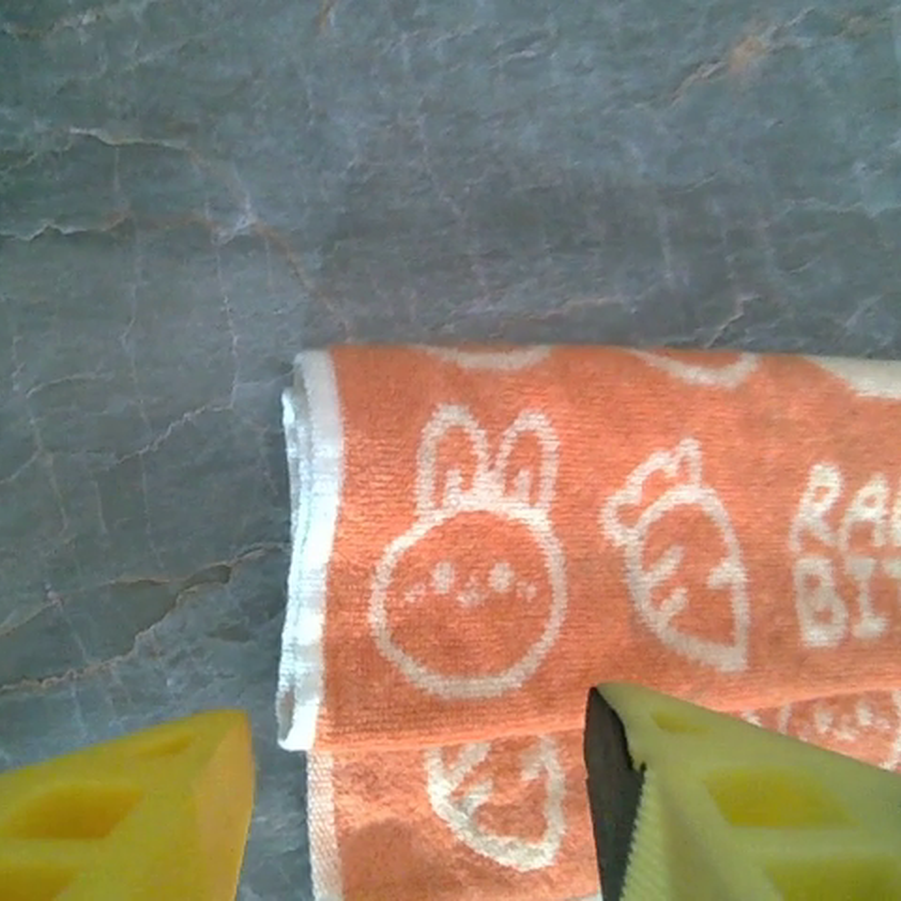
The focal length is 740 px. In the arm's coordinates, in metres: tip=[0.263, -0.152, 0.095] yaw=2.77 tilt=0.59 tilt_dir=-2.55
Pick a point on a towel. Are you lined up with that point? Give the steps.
Towel: pixel (768, 539)
Spot straight below the gripper: (313, 631)
Offset right in the image: about 0.122 m
Offset up in the image: about 0.013 m
Image right, in the arm's axes = (cos(yaw), sin(yaw)) = (cos(2.77), sin(2.77)) = (-0.932, 0.363)
Image up, in the arm's axes = (-sin(yaw), cos(yaw)) = (-0.363, -0.932)
Move = offset right * image right + offset up * image up = 0.122 * (-0.932, 0.363) + 0.013 * (-0.363, -0.932) = (-0.118, 0.032) m
Goal = tip + move = (0.263, -0.152) + (-0.118, 0.032) = (0.145, -0.120) m
Length of the move = sqrt((-0.118)^2 + 0.032^2) = 0.122 m
Lined up (within 0.02 m)? 0.122 >= 0.02, so no
